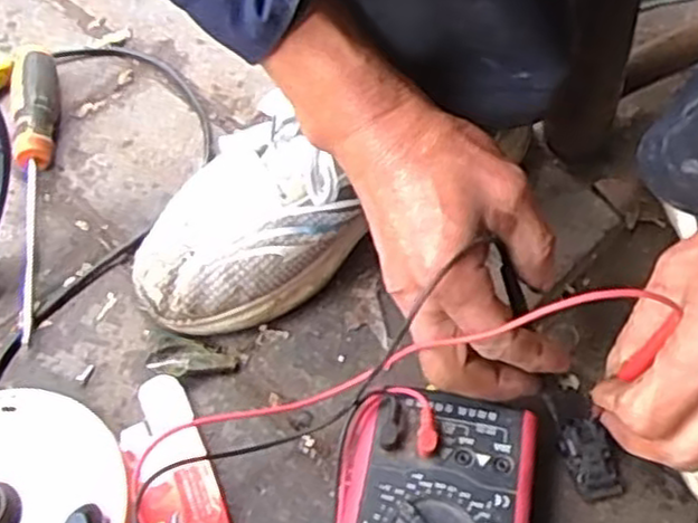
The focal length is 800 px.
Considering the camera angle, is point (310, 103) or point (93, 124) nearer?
point (310, 103)

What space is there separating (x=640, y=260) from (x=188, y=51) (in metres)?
0.371

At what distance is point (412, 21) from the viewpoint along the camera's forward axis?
358 mm

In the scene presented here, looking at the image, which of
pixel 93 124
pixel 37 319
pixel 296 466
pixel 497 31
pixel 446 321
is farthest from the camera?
pixel 93 124

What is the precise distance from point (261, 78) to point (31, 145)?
175 millimetres

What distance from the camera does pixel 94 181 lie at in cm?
56.3

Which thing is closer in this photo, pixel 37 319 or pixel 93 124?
pixel 37 319

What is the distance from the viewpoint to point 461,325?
373 millimetres

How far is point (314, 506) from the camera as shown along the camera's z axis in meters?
0.423

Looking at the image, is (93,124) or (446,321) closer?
(446,321)

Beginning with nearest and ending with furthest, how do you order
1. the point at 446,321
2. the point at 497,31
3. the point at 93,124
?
1. the point at 497,31
2. the point at 446,321
3. the point at 93,124

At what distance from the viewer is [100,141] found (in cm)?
58.6

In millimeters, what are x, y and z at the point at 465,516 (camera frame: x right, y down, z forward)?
(56, 123, 388)

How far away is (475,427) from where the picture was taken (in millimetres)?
413

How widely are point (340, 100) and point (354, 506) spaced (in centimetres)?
19.6

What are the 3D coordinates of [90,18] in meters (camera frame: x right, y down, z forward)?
(-0.218, -0.204, 0.667)

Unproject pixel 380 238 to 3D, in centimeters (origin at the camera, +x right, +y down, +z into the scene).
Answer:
(1.5, -1.1, 38.0)

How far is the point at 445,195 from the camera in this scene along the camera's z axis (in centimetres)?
36.1

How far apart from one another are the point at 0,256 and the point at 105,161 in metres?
0.102

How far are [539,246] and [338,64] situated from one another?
126 mm

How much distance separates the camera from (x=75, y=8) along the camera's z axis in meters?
0.680

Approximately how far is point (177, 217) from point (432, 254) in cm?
19.4

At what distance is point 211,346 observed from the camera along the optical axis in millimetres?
481
